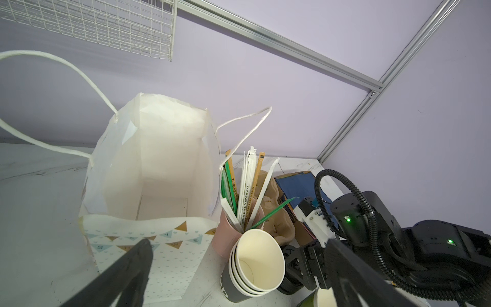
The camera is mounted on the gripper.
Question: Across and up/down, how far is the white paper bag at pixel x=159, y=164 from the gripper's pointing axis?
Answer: left 17.9 centimetres, down 10.6 centimetres

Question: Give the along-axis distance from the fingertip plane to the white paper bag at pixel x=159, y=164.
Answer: 26.3 centimetres

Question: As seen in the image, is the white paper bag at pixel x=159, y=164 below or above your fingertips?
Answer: above

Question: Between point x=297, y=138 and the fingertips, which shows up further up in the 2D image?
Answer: point x=297, y=138

